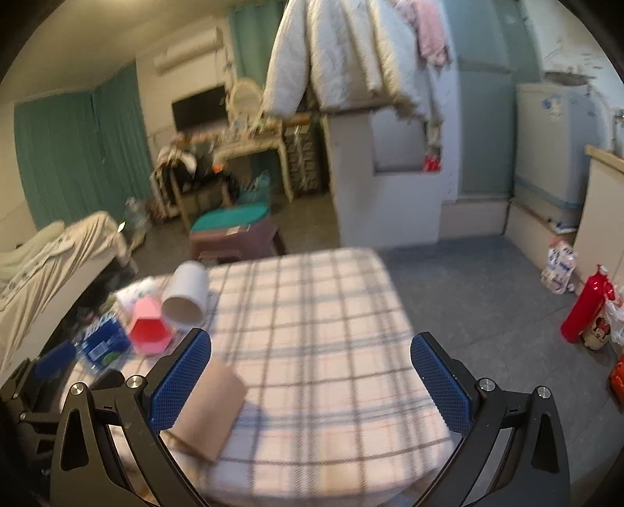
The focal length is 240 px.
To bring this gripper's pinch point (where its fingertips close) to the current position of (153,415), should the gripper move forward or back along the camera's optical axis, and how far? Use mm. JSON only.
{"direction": "back", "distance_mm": 76}

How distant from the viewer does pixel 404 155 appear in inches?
49.61

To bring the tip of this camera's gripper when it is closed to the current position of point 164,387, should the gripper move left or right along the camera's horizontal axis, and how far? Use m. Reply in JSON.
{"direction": "left", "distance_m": 0.052}

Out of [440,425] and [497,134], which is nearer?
[440,425]

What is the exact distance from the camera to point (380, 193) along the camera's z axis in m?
1.203

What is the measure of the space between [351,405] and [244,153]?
2.450 m

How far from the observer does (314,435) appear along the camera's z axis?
18.8 cm

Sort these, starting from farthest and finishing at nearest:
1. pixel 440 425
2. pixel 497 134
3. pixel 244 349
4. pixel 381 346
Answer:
pixel 497 134 > pixel 244 349 > pixel 381 346 > pixel 440 425

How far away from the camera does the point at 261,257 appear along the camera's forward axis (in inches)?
32.66

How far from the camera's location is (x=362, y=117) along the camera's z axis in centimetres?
98.5

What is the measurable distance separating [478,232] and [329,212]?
120.6 centimetres

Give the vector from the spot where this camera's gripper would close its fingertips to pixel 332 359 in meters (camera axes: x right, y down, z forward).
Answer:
(0.023, 0.077, 0.135)

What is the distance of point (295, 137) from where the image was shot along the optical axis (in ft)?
6.703

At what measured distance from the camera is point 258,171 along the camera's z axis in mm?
2462

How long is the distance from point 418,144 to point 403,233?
1.874 ft

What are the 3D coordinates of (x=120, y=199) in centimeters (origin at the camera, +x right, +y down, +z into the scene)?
(-296.6, -97.0, 276.1)

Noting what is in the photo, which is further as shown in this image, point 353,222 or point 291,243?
point 291,243

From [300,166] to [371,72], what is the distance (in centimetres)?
154.9

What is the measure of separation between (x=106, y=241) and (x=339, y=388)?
6.082ft

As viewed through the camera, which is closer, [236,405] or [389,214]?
[236,405]

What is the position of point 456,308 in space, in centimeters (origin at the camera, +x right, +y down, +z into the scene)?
(65.2, 20.8, 92.9)

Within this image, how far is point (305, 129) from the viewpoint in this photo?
2.022 metres

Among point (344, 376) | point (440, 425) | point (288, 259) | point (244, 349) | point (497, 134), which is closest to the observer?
point (440, 425)

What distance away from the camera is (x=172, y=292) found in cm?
30.8

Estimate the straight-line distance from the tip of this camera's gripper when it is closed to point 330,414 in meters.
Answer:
0.141

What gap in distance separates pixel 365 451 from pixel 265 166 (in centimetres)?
261.2

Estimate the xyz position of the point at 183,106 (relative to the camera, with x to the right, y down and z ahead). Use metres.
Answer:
(-1.523, -1.851, 2.114)
